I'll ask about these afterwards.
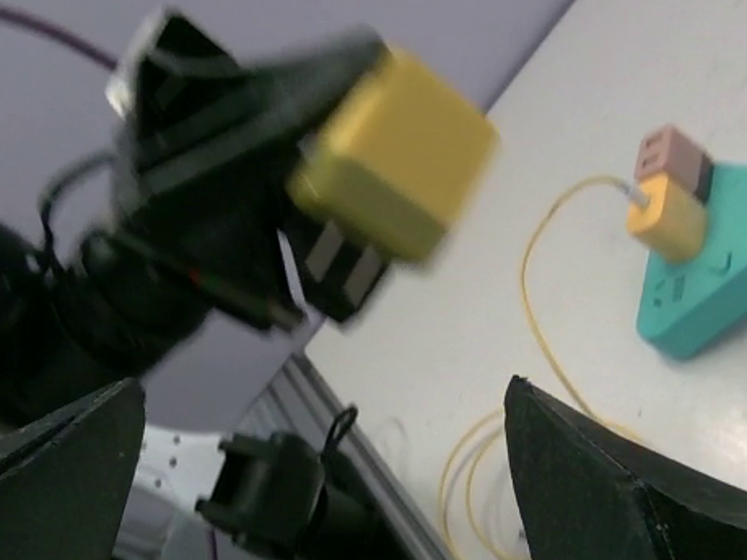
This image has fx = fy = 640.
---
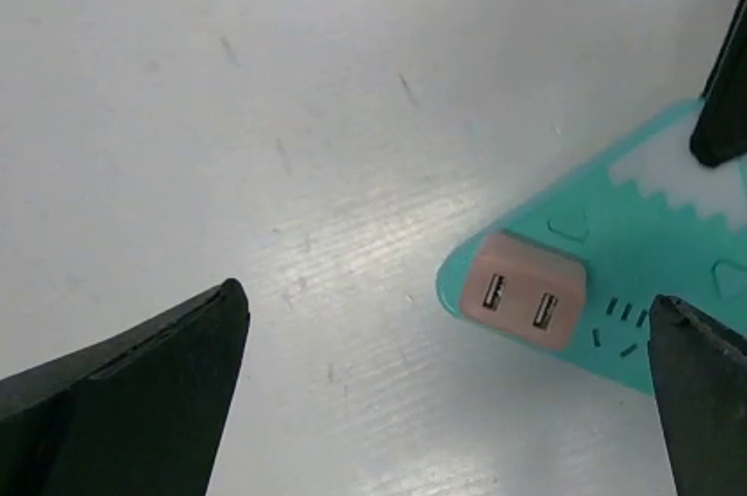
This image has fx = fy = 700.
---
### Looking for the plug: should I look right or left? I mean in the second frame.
Right.

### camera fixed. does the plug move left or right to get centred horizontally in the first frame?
Left.

